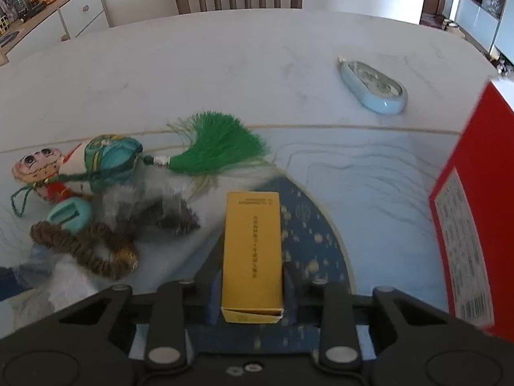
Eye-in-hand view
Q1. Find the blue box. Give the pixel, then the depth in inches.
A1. No blue box in view, so I can't say.

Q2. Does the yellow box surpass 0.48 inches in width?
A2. yes

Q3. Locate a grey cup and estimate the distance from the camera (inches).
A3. I can't answer that: there isn't a grey cup in the photo.

